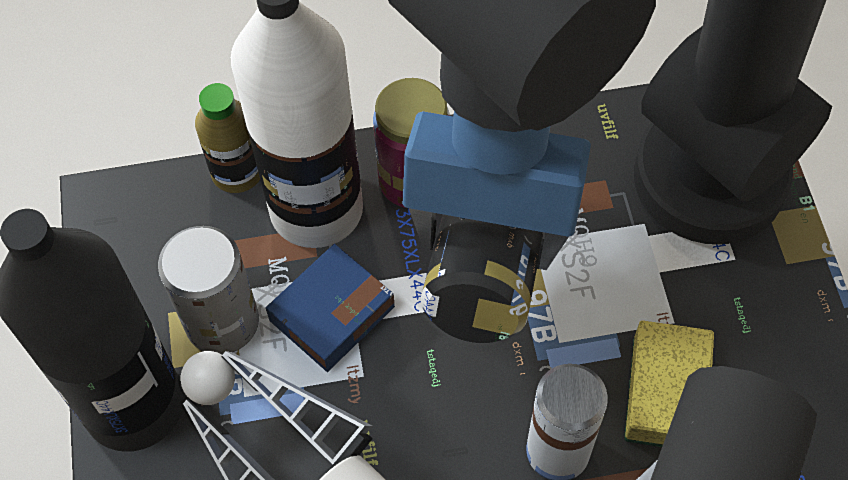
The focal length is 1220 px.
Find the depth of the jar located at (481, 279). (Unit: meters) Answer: 0.826 metres
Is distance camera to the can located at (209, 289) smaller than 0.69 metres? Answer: No
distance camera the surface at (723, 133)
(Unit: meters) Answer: 1.000 metres
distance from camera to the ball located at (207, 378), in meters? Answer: 0.887 metres
